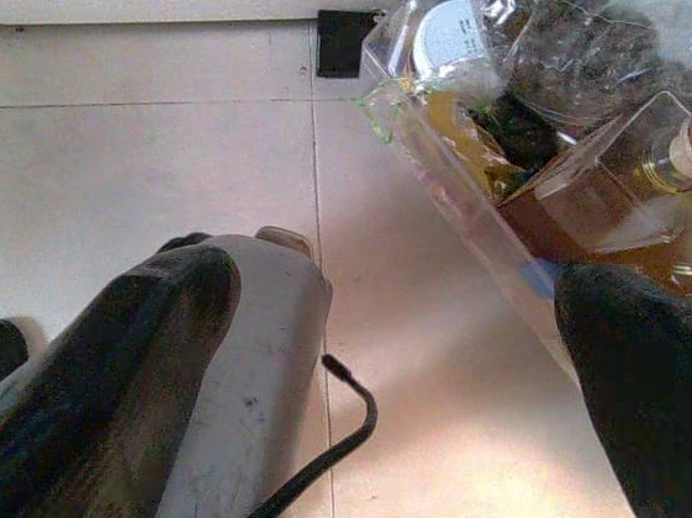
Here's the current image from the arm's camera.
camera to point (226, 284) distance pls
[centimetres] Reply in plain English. Along the camera's viewing axis, point (226, 284) is 10.2cm out.
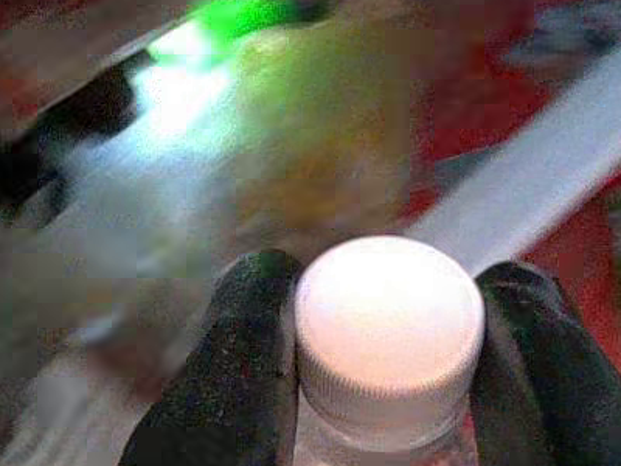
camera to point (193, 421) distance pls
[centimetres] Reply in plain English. Along the camera's viewing axis, point (193, 421) is 6.4cm out.
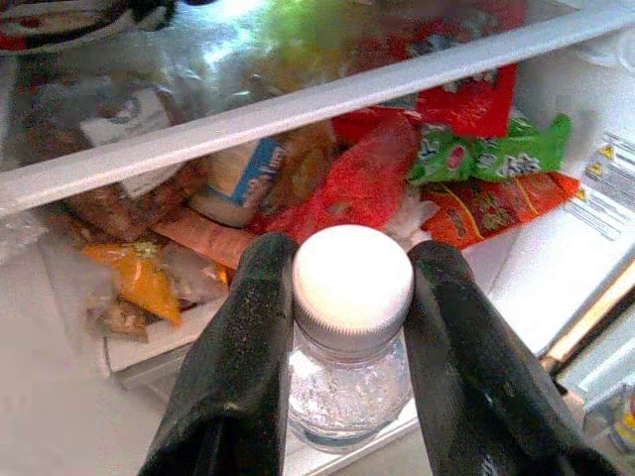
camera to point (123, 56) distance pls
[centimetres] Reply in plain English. Along the camera's viewing axis, point (123, 56) is 31.4cm out.
